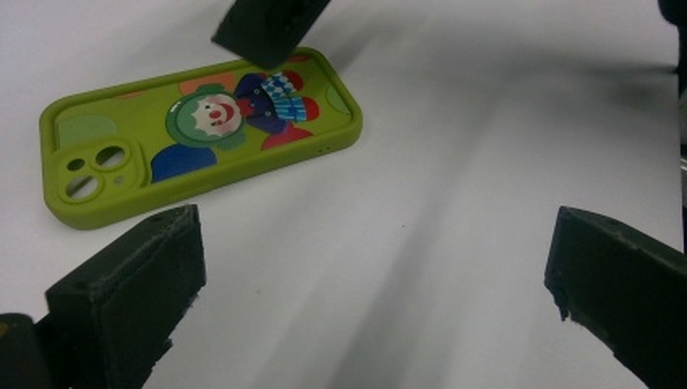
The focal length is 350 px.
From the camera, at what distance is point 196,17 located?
9.54 inches

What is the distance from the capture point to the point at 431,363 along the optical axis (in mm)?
135

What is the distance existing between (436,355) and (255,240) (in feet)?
0.29

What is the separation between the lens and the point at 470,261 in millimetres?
161

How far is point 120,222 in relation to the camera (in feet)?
0.51

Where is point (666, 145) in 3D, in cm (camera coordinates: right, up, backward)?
(20.4, 3.0, -21.9)

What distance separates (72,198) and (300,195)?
0.10m

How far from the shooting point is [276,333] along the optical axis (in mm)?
135

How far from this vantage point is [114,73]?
205mm

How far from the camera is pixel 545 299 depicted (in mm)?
155

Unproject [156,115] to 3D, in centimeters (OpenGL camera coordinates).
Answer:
(-9.4, 3.9, -17.6)

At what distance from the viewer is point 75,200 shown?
14.5cm

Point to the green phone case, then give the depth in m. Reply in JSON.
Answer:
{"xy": [201, 133], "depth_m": 0.173}

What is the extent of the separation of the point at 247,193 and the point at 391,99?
4.16 inches

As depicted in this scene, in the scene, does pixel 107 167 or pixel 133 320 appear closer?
pixel 133 320

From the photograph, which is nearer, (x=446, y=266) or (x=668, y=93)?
(x=446, y=266)

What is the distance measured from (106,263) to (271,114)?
135 millimetres
